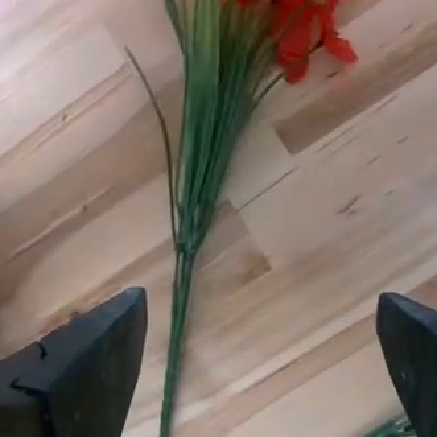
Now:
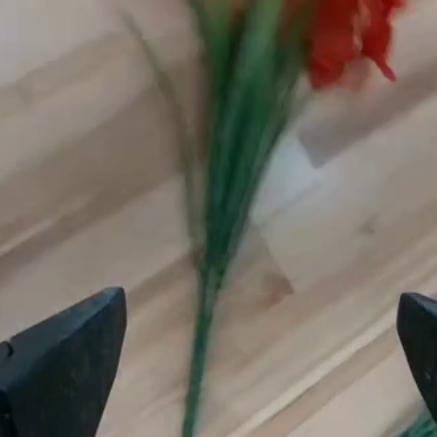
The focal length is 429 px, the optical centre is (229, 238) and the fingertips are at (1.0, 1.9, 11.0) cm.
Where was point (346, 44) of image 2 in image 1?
[304, 38]
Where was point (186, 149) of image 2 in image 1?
[170, 152]
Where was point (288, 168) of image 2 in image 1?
[265, 156]
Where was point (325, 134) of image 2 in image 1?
[301, 122]
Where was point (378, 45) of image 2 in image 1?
[332, 33]
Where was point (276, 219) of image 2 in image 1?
[255, 203]
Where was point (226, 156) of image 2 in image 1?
[189, 158]
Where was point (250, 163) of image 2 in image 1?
[213, 158]
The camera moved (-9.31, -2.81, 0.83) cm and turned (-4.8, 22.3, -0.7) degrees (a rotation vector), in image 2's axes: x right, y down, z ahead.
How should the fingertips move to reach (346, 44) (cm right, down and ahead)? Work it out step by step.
In image 1: (304, 38)
Lens distortion: small
Corrected for the turn = (304, 38) rotated by (4.8, -22.3, 0.7) degrees = (137, -10)
Shift in x = 137 - 346 = -209 px
Pixels from centre = 137 - 229 = -92 px
Depth = (focal length * move right - pixels from centre * move ahead) / shift = (429 * (-9.31) - (-92) * 0.83) / (-209) = (-3993.99 - (-76.36)) / (-209) = -3917.63 / (-209) = 18.7 cm
Right of the camera = (x - centre x) * depth / focal length = (346 - 229) * 18.7 / 429 = 5.1 cm
Down from the camera = (y - centre y) * depth / focal length = (44 - 238) * 18.7 / 429 = -8.5 cm
From the fingertips = (right, down, depth) - fingertips = (5.1, -8.5, 18.7) - (1.0, 1.9, 11.0) = (4.1, -10.4, 7.7) cm
Is that point where the fingertips would close? no
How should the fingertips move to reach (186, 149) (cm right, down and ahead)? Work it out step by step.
In image 1: (170, 152)
Lens distortion: small
Corrected for the turn = (170, 152) rotated by (4.8, -22.3, 0.7) degrees = (-22, 96)
Shift in x = -22 - 186 = -208 px
Pixels from centre = -22 - 229 = -251 px
Depth = (focal length * move right - pixels from centre * move ahead) / shift = (429 * (-9.31) - (-251) * 0.83) / (-208) = (-3993.99 - (-208.33)) / (-208) = -3785.66 / (-208) = 18.2 cm
Right of the camera = (x - centre x) * depth / focal length = (186 - 229) * 18.2 / 429 = -1.8 cm
Down from the camera = (y - centre y) * depth / focal length = (149 - 238) * 18.2 / 429 = -3.8 cm
From the fingertips = (right, down, depth) - fingertips = (-1.8, -3.8, 18.2) - (1.0, 1.9, 11.0) = (-2.8, -5.7, 7.2) cm
Is that point where the fingertips would close? no
